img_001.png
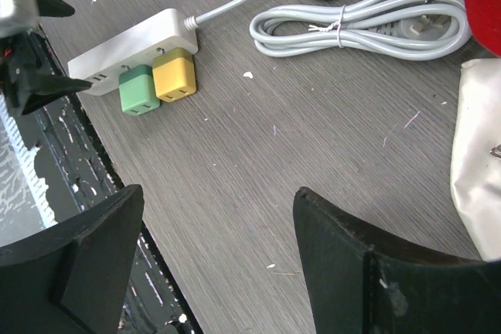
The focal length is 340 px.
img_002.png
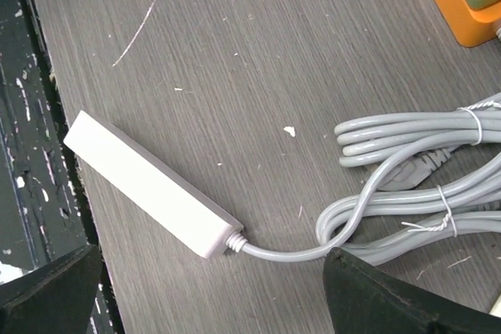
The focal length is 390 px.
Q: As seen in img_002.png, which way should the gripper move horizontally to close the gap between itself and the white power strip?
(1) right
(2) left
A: 2
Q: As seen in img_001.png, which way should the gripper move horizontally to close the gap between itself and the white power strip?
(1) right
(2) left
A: 2
